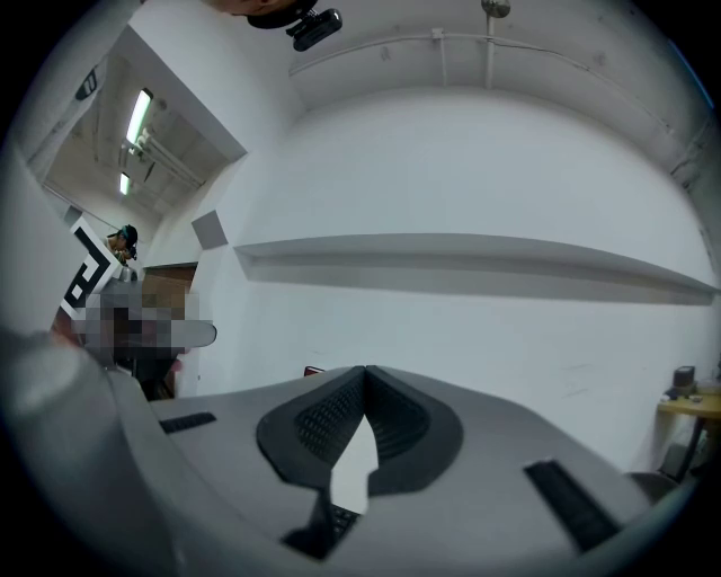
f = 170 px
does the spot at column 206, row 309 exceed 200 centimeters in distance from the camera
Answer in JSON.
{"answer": false}
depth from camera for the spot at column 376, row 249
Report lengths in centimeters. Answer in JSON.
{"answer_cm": 64.1}
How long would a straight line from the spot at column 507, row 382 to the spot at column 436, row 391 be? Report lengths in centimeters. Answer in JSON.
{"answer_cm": 62.5}
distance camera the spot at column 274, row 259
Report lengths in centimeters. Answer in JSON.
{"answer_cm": 87.6}
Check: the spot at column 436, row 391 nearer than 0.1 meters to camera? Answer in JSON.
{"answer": true}
